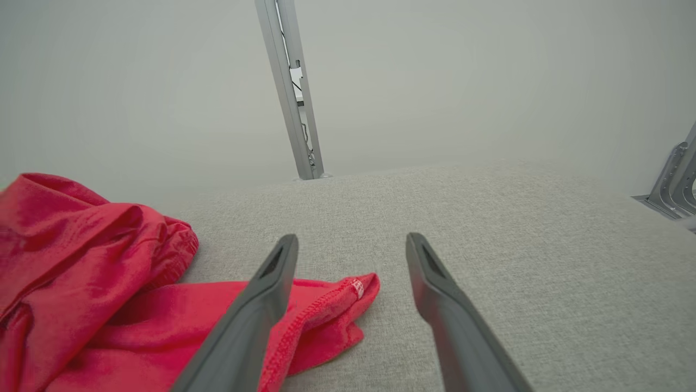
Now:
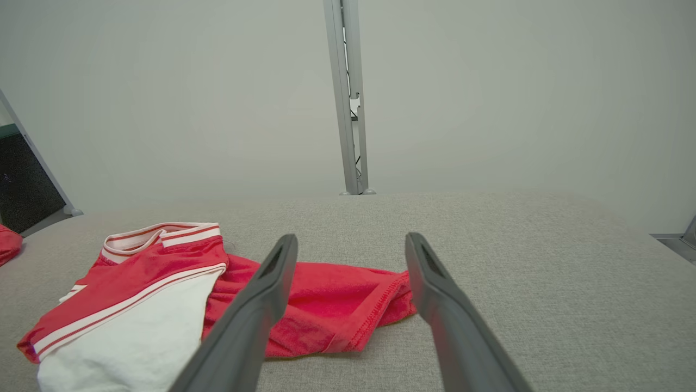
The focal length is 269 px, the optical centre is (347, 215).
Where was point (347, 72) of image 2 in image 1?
[281, 33]
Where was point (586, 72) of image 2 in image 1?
[548, 27]
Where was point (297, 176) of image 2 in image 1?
[240, 164]
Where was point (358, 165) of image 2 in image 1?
[308, 143]
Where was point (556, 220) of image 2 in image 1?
[532, 191]
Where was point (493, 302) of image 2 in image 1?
hidden
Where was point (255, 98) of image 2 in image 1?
[175, 74]
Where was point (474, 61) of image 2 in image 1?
[428, 18]
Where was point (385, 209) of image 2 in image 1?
[330, 194]
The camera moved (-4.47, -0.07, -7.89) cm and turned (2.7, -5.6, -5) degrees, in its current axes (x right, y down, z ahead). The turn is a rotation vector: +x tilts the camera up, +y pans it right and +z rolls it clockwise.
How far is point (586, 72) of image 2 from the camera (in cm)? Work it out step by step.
Match in image 1: (548, 27)
Lens distortion: too large to triangulate
Estimated depth ≈ 58.9 cm
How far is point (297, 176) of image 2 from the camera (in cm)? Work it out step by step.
Match in image 1: (240, 164)
Lens distortion: small
With the camera's turn undone = (240, 164) rotated by (-2.7, 5.6, 5) degrees = (274, 171)
Shift in x = 274 - 297 = -23 px
Pixels from centre = 274 - 347 = -73 px
Depth = (focal length · move right - pixels from centre · move ahead) / shift = (269 · (-4.47) - (-73) · (-7.89)) / (-23) = (-1202.43 - 575.97) / (-23) = -1778.4 / (-23) = 77.3 cm
